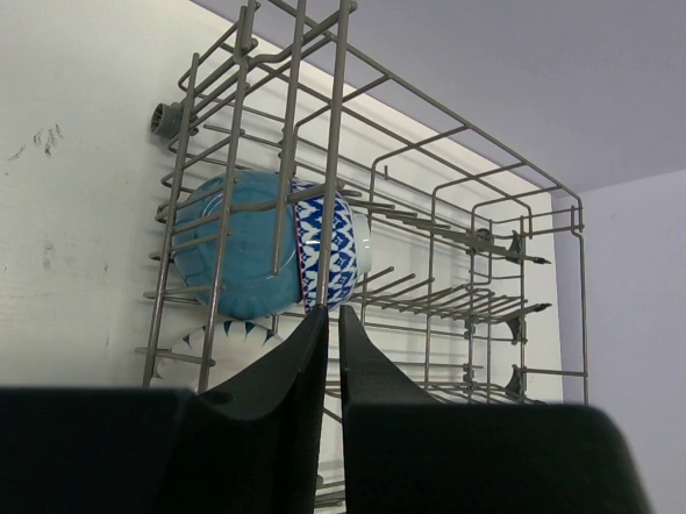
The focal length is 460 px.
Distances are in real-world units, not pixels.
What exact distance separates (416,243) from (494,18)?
10.72 inches

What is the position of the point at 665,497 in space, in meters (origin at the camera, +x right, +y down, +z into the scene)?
(0.539, 0.401, 0.742)

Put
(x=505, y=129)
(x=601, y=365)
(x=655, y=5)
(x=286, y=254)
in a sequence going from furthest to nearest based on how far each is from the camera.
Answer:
(x=601, y=365)
(x=505, y=129)
(x=655, y=5)
(x=286, y=254)

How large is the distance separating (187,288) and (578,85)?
0.510 meters

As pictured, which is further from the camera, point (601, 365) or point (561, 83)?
point (601, 365)

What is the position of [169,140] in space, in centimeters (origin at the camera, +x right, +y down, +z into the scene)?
(-15.2, -10.2, 40.0)

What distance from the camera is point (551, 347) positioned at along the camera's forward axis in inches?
32.79

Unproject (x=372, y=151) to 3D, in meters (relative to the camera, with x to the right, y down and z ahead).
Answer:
(0.037, -0.131, 0.567)

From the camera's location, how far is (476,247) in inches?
25.16

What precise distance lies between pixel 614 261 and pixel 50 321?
89.8 centimetres

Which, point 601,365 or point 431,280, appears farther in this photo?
point 601,365

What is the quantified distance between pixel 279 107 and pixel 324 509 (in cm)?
46.7

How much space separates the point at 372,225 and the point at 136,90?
0.938ft

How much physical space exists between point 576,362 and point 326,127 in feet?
2.234

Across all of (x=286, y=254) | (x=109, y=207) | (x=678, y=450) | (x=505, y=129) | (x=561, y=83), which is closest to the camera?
(x=286, y=254)

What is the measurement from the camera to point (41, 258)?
0.328 meters

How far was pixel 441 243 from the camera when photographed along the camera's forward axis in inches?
24.74

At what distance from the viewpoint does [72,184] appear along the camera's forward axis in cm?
34.8

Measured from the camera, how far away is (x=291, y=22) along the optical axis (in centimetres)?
46.3

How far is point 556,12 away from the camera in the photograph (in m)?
0.429

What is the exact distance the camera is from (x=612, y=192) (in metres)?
0.872

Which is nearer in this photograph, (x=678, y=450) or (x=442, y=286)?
(x=442, y=286)

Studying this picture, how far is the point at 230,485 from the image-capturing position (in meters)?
0.044
